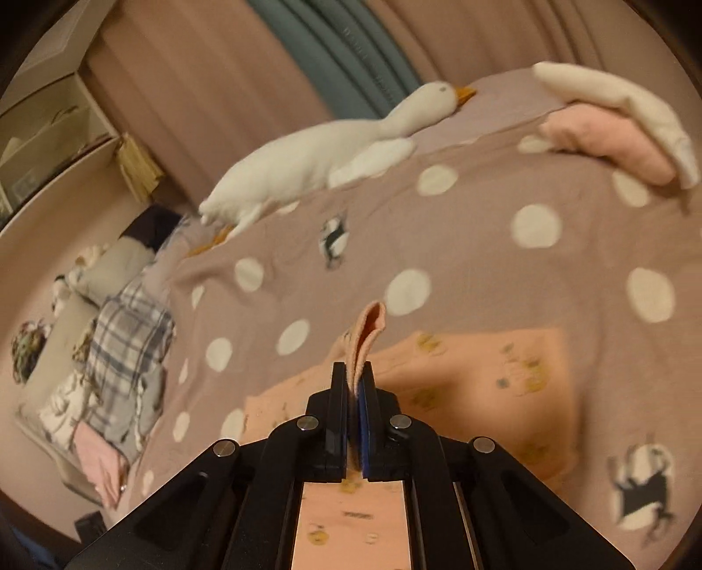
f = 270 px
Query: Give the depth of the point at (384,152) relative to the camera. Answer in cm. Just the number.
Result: 52.8
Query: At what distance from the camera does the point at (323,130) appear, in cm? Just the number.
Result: 55.2
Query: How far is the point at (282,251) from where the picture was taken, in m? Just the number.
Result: 0.506
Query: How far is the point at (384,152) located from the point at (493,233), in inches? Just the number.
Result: 13.5
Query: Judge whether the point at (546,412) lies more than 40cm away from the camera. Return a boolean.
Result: false
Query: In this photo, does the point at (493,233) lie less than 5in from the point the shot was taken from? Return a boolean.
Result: false
